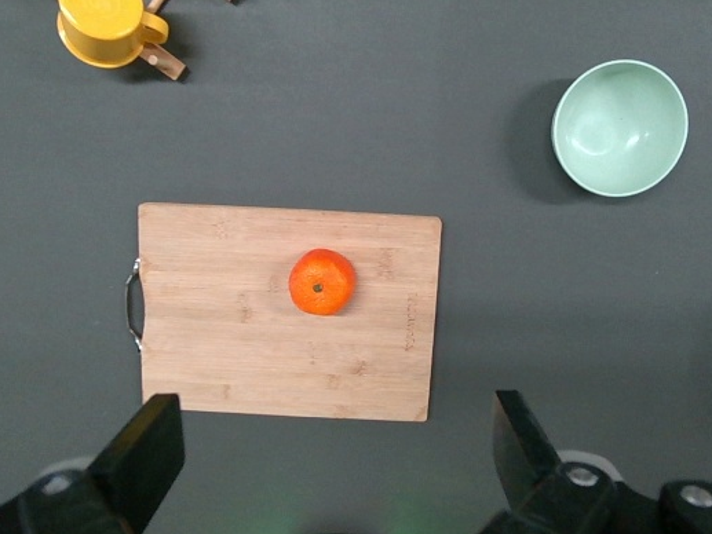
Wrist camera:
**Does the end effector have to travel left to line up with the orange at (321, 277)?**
yes

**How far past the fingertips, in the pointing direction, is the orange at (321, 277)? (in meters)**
0.370

